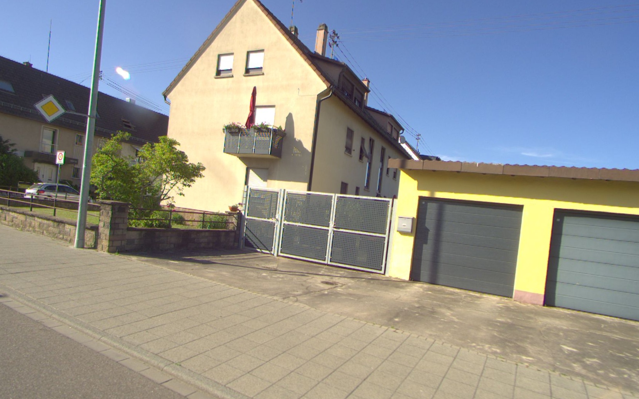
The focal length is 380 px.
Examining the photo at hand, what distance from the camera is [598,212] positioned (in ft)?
27.6

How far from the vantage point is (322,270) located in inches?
392

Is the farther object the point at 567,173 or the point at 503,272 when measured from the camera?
the point at 503,272

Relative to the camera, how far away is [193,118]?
19339 mm

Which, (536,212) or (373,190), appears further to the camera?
(373,190)

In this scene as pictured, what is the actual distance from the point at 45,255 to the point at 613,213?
38.0 ft

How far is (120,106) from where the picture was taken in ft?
130

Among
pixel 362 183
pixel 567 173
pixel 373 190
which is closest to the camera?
pixel 567 173

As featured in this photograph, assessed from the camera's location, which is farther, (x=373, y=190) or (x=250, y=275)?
(x=373, y=190)

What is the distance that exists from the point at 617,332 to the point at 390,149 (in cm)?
2150

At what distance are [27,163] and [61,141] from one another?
323cm

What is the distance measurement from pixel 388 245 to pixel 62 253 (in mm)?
8014

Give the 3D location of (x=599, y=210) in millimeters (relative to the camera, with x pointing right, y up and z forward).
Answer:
(5925, -238, 8332)

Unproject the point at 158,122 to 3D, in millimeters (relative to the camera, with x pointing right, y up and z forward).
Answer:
(-18567, 8570, 43622)

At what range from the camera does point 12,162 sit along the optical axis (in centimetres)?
2579

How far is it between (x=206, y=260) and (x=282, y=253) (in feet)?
10.2

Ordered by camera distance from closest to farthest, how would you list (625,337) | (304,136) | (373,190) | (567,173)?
1. (625,337)
2. (567,173)
3. (304,136)
4. (373,190)

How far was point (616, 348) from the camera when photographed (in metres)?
5.58

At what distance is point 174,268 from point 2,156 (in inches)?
1069

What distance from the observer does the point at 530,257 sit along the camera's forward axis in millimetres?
8777

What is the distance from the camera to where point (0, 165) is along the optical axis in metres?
25.3

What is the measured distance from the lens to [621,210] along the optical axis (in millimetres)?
8186

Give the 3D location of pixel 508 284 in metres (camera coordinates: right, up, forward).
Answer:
(4.43, -1.93, 9.03)
